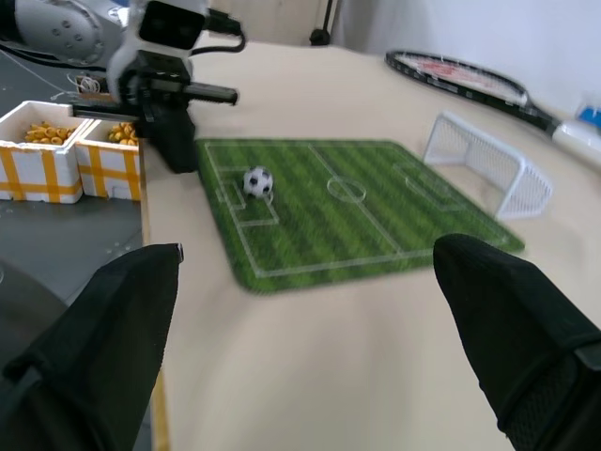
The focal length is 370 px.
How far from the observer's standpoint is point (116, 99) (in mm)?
288

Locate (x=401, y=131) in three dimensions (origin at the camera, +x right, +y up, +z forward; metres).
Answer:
(0.132, 0.116, 0.458)

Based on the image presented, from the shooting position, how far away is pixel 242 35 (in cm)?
31.3

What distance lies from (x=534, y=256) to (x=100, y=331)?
30.7 cm

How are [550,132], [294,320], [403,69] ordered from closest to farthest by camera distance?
[294,320] → [550,132] → [403,69]

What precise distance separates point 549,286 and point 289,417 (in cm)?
11.7

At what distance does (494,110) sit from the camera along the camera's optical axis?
61.6 cm

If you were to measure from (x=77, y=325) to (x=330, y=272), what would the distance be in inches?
6.83

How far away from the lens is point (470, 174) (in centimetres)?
38.8

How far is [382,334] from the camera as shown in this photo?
19.3 cm

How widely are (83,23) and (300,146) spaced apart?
0.701 ft

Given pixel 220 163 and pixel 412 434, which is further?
pixel 220 163

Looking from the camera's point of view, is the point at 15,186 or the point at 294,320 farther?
the point at 15,186

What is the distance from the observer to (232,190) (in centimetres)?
28.1

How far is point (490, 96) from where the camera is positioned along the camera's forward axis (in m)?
0.61

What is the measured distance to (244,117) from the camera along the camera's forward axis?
40.8cm

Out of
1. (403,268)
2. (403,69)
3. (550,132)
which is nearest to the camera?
(403,268)

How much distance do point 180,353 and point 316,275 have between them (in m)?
0.09

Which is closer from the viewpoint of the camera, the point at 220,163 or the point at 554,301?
the point at 554,301

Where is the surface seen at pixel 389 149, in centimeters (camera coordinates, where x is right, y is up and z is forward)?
(10.2, 8.1, 40.0)

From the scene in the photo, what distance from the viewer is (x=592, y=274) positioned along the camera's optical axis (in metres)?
0.27

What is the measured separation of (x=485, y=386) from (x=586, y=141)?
549 mm

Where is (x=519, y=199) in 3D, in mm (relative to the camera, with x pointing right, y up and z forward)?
(201, 22, 328)
